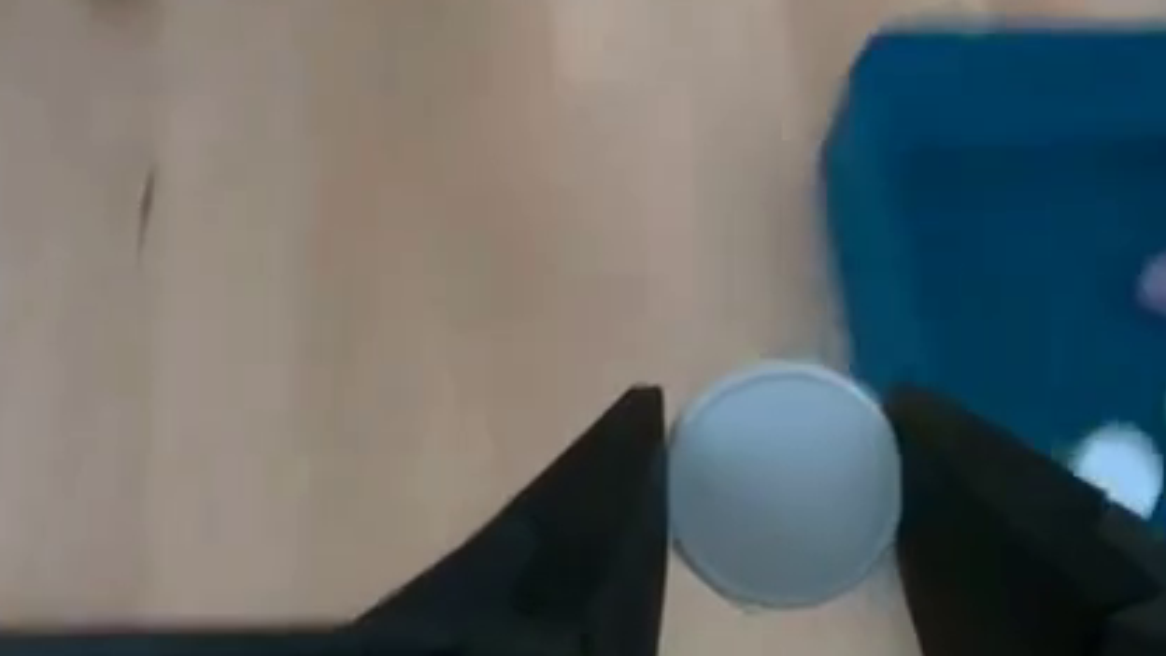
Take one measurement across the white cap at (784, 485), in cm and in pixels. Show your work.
Physical size ≈ 2.7 cm
Edge pixels: (784, 363), (784, 609)
Apparent size = 609 − 363 = 246 px
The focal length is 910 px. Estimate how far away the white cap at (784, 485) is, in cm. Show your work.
Depth = focal length × physical size ÷ apparent size = 910 × 2.7 ÷ 246 = 10.0 cm
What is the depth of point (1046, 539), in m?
0.068
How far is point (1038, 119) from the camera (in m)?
0.378
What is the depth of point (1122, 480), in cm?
27.2
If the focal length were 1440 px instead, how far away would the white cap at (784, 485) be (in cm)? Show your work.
Depth = focal length × physical size ÷ apparent size = 1440 × 2.7 ÷ 246 = 15.8 cm
